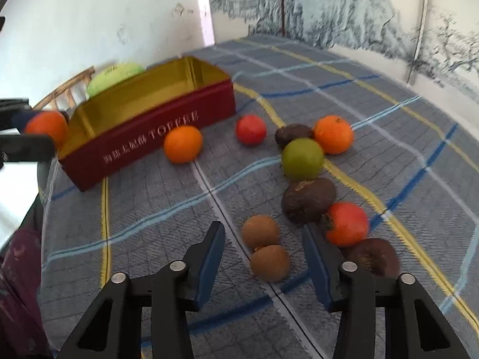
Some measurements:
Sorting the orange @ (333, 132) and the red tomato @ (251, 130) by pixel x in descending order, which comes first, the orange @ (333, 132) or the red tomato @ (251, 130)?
the orange
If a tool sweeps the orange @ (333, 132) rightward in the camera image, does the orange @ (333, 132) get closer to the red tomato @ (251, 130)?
no
